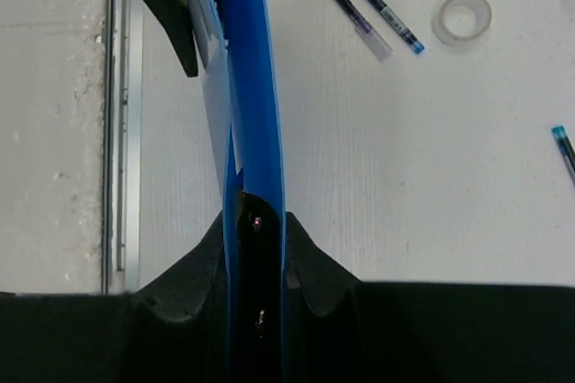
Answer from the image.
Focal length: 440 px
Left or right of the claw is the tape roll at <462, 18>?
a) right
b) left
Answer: a
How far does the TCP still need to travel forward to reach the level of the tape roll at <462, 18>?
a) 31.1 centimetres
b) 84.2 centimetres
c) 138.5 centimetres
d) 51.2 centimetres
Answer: a
